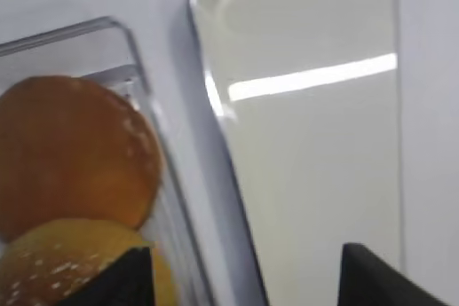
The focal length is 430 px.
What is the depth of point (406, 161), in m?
0.241
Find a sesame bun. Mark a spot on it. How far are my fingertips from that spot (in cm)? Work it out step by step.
Where the fingertips would meet: at (246, 292), depth ≈ 12.1 cm
Sesame bun: at (65, 150), depth ≈ 21.8 cm
Forward = object depth - fingertip depth = 21.8 - 12.1 = 9.7 cm
Right of the fingertips ≈ -8.9 cm
Down from the fingertips ≈ -4.9 cm
Distance = sqrt(forward^2 + right^2 + down^2) = sqrt(9.7^2 + (-8.9)^2 + (-4.9)^2) = 14.0 cm
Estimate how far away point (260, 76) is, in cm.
23.8
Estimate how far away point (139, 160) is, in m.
0.222
